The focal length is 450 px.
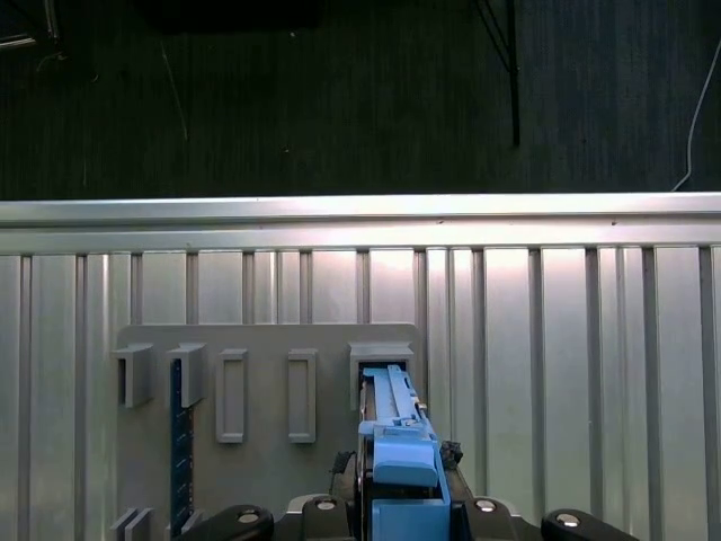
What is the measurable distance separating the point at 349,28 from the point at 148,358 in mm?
1015

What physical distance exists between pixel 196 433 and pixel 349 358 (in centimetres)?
11.4

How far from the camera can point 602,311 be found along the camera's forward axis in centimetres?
30.5

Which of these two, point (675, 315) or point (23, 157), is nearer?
point (675, 315)

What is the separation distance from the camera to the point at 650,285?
30.8 centimetres

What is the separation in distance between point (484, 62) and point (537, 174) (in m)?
0.296

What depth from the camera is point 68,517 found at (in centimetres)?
30.0

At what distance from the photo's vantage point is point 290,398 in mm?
290

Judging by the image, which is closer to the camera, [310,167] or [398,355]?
[398,355]

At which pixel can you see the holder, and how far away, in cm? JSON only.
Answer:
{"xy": [272, 351], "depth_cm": 29.5}

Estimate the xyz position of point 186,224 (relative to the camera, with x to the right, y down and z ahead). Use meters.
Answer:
(-0.120, -0.035, 0.306)

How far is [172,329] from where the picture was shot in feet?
0.980

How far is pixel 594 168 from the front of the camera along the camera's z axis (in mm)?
1039

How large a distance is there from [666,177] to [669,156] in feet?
0.171

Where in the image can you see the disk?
[394,418]

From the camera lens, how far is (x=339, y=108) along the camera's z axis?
1055 millimetres

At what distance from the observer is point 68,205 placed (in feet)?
0.994

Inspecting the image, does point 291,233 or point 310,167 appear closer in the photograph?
point 291,233

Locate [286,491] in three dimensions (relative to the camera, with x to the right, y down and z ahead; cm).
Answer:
(-4.9, 14.3, 29.4)
